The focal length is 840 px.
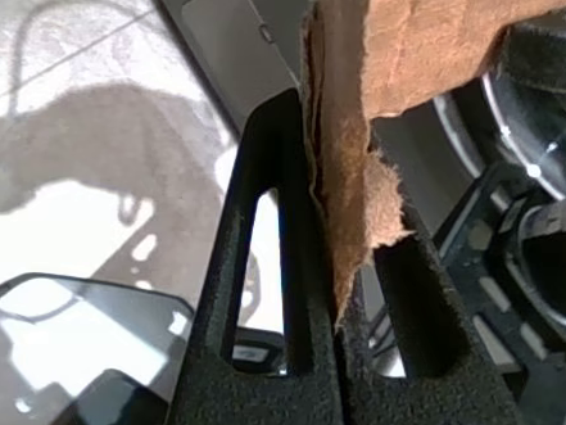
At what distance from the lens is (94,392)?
604 millimetres

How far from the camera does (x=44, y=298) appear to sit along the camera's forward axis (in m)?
0.59

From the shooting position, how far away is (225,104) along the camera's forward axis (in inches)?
40.51

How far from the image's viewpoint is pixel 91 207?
3.061 ft

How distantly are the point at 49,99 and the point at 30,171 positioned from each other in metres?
0.09

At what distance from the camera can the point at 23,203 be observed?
0.88 metres

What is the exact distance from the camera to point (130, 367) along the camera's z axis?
25.11 inches

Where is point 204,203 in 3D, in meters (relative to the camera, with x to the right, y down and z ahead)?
(-0.101, -0.012, 1.052)

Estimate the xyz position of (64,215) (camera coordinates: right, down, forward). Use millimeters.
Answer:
(-242, 2, 908)

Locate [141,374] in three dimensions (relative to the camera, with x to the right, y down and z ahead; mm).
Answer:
(-110, 124, 644)

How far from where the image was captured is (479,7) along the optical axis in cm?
11.7

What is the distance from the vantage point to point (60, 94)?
935 millimetres

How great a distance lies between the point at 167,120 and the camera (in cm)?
103.5
